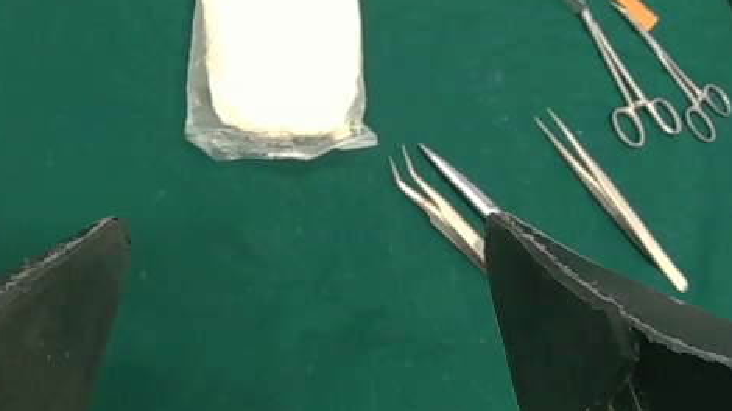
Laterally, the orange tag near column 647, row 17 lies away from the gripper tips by 253 millimetres right.
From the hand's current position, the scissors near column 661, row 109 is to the right.
